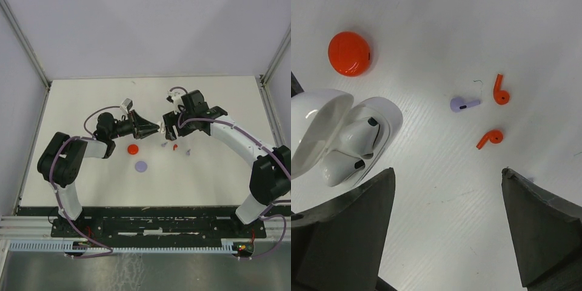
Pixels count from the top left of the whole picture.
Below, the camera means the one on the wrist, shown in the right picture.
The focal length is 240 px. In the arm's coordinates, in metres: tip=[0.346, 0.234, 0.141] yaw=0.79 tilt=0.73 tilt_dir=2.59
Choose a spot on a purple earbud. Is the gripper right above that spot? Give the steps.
Purple earbud: at (463, 104)
Where the gripper would land: (471, 141)
Gap right in the image: about -0.008 m
Gap up in the image: about 0.041 m
Image right, in the arm's axes = (cos(yaw), sin(yaw)) = (cos(0.79), sin(0.79)) = (0.704, 0.710)
Image up, in the arm's axes = (-sin(yaw), cos(yaw)) = (-0.710, 0.704)
Move = gap right * image right + gap up * image up = -0.008 * (0.704, 0.710) + 0.041 * (-0.710, 0.704) = (-0.035, 0.023) m
Goal = tip + move = (0.346, 0.234) + (-0.035, 0.023) = (0.311, 0.257) m
Length of the move = sqrt((-0.035)^2 + 0.023^2) = 0.042 m
Lined up (within 0.02 m)? 0.042 >= 0.02, so no
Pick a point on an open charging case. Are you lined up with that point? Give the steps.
Open charging case: at (314, 121)
Where the gripper would land: (471, 141)
Gap right in the image: about -0.034 m
Gap up in the image: about 0.037 m
Image right, in the arm's axes = (cos(yaw), sin(yaw)) = (cos(0.79), sin(0.79)) = (0.704, 0.710)
Image up, in the arm's axes = (-sin(yaw), cos(yaw)) = (-0.710, 0.704)
Move = gap right * image right + gap up * image up = -0.034 * (0.704, 0.710) + 0.037 * (-0.710, 0.704) = (-0.050, 0.002) m
Goal = tip + move = (0.346, 0.234) + (-0.050, 0.002) = (0.296, 0.236) m
Length of the move = sqrt((-0.050)^2 + 0.002^2) = 0.050 m
Lined up (within 0.02 m)? 0.050 >= 0.02, so no
